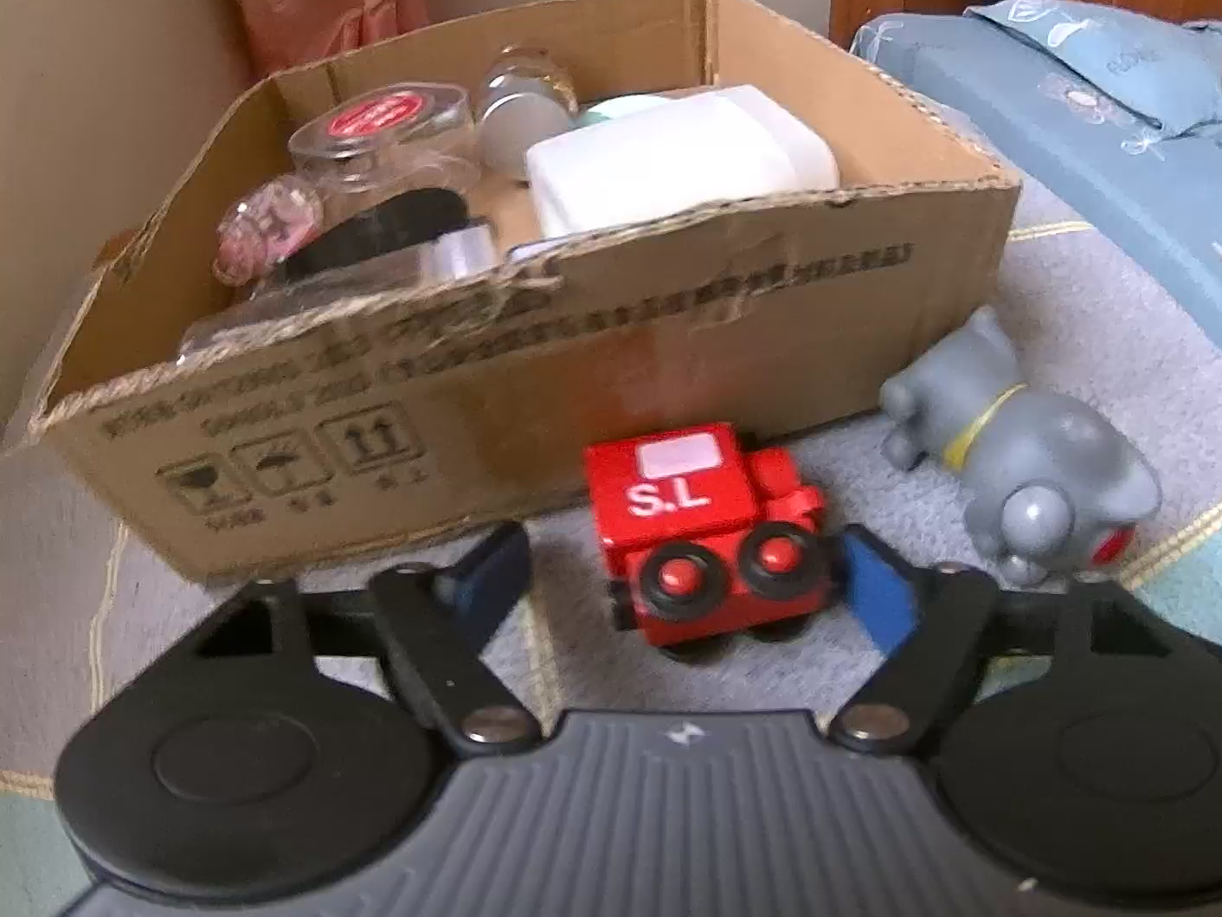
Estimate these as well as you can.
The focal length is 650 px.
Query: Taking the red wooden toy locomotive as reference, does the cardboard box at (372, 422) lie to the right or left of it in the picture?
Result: Left.
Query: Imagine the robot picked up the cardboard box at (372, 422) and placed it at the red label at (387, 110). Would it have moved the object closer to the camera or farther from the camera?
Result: Farther.
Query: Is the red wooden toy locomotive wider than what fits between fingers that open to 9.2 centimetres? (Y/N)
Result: N.
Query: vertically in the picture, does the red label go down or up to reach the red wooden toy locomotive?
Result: Down.
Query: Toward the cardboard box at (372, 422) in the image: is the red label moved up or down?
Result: Down.
